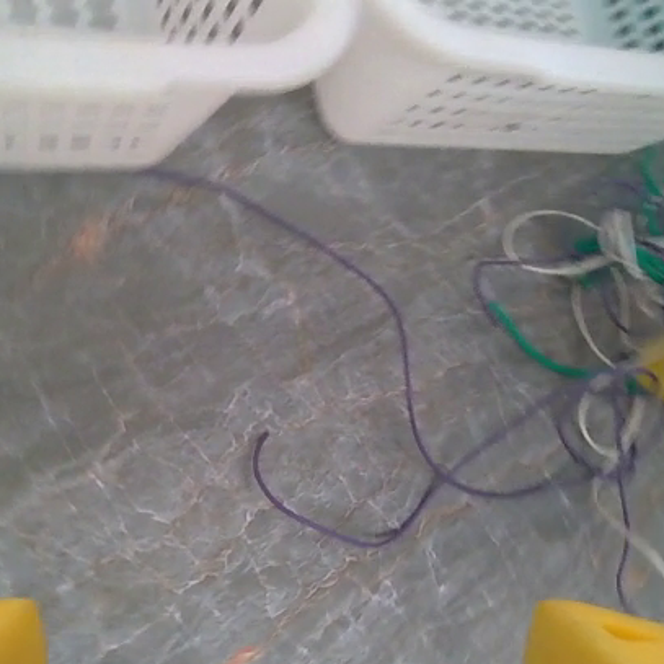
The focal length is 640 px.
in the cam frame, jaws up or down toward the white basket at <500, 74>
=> up
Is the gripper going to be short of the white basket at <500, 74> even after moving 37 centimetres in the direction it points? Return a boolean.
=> false
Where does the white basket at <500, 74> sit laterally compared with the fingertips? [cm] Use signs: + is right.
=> 6.8
